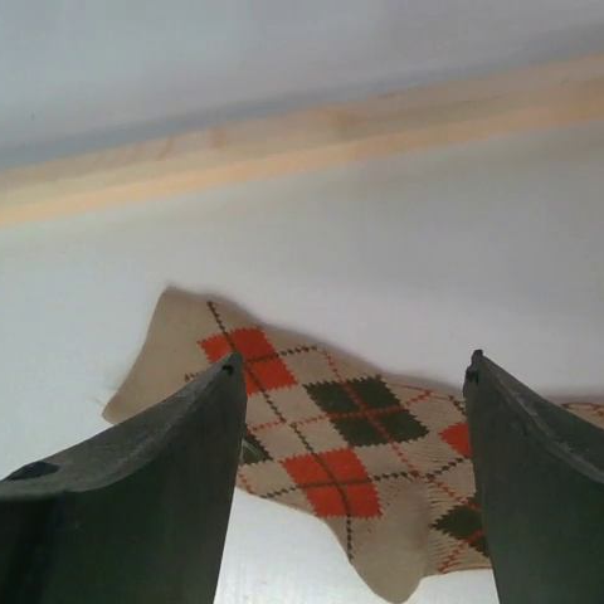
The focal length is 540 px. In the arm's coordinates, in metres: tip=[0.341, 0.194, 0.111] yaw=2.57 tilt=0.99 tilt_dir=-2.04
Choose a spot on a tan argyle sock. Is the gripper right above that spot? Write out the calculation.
Tan argyle sock: at (355, 443)
Where the gripper would land: (391, 360)
Gap right in the image ≈ -0.016 m
Gap up in the image ≈ -0.039 m
Image right, in the arm's axes = (cos(yaw), sin(yaw)) = (cos(2.57), sin(2.57)) = (-0.841, 0.541)
Image up, in the arm's axes = (-sin(yaw), cos(yaw)) = (-0.541, -0.841)
Move = gap right × image right + gap up × image up = -0.016 × (-0.841, 0.541) + (-0.039) × (-0.541, -0.841) = (0.035, 0.024) m
Goal = tip + move = (0.341, 0.194) + (0.035, 0.024) = (0.376, 0.218) m
Length of the move = √(0.035² + 0.024²) = 0.042 m
Lined up (within 0.02 m)? 0.042 ≥ 0.02, so no
